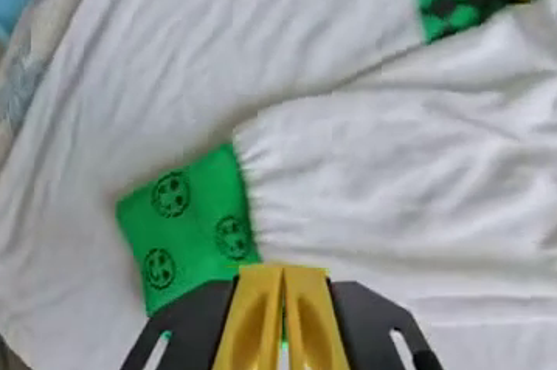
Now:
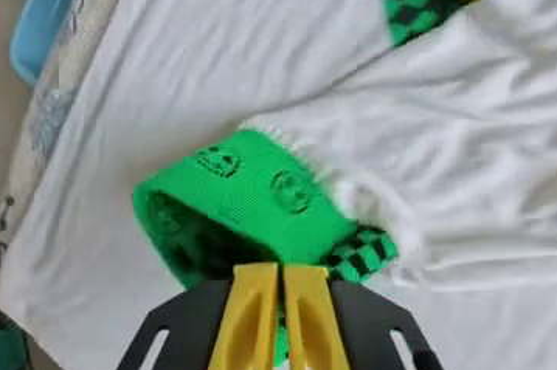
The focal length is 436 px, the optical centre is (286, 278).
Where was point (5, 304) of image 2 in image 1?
out of view
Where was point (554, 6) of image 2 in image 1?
out of view
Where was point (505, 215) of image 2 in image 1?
[530, 249]
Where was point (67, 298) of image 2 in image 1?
[37, 291]
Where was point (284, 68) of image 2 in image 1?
[296, 52]
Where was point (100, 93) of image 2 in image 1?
[76, 65]
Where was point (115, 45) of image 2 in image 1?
[96, 11]
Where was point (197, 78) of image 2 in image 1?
[190, 56]
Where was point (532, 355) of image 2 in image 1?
out of view
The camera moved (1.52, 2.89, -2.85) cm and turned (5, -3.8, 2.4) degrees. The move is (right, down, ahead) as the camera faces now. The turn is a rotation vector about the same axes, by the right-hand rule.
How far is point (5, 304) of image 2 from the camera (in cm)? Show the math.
Match in image 1: out of view, so can't triangulate
Depth ≈ 37.9 cm
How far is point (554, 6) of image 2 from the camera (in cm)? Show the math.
Match in image 1: out of view, so can't triangulate
Depth ≈ 17.6 cm
